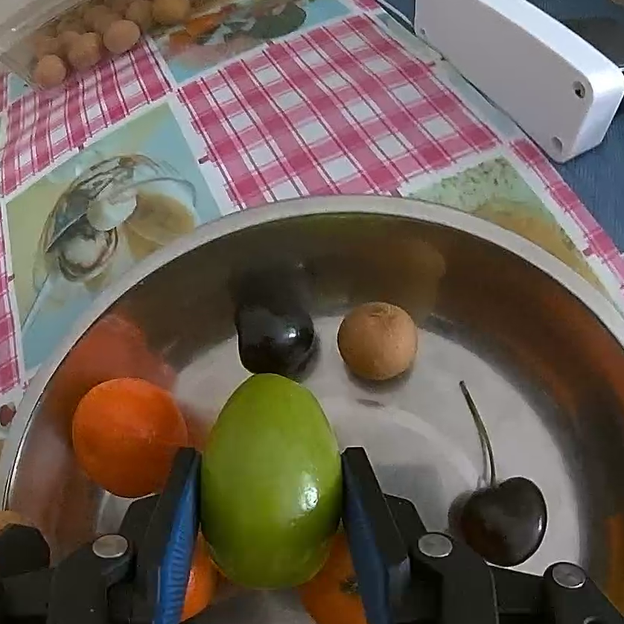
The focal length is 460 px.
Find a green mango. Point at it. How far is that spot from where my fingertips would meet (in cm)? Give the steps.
Where the fingertips would meet: pixel (268, 468), depth ≈ 12.9 cm
Green mango: pixel (269, 458), depth ≈ 10.1 cm
Forward = object depth - fingertip depth = 10.1 - 12.9 = -2.8 cm
Right of the fingertips ≈ 0.0 cm
Down from the fingertips ≈ -1.0 cm
Straight-line distance = √(forward² + right² + down²) = √((-2.8)² + 0.0² + (-1.0)²) = 3.0 cm
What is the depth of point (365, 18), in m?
0.210
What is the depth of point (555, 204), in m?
0.154
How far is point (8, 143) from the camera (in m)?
0.258
